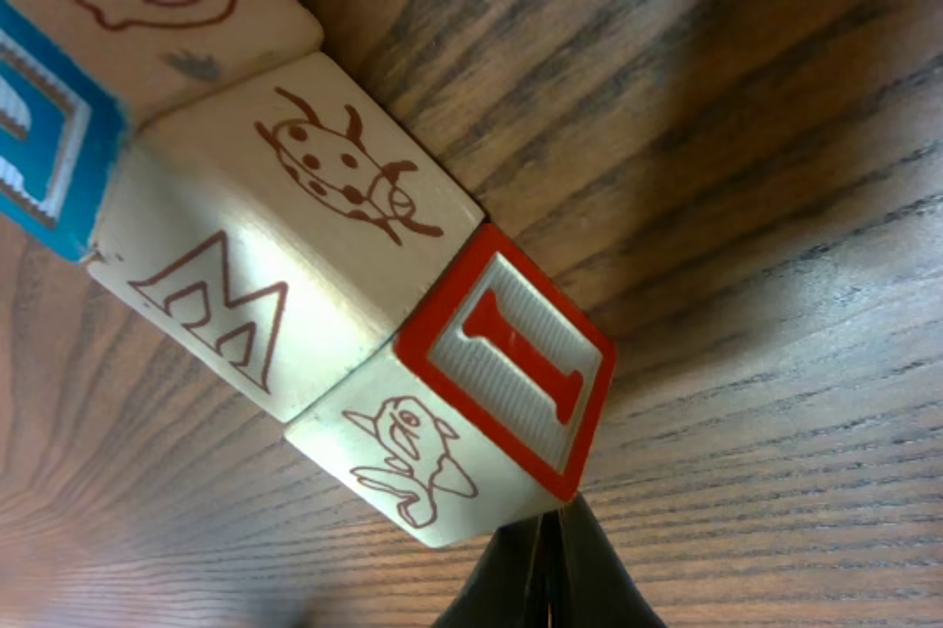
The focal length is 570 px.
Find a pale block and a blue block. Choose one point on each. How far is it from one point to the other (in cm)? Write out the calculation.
Pale block: pixel (285, 224), depth ≈ 6.1 cm
Blue block: pixel (60, 124), depth ≈ 5.4 cm
Difference across the image ≈ 2.0 cm
Depth difference = 6.1 - 5.4 = 0.7 cm
Distance = sqrt(difference across the image^2 + depth difference^2) = sqrt(2.0^2 + 0.7^2) = 2.1 cm
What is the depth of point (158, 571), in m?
0.239
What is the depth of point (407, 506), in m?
0.084
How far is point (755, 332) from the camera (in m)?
0.081
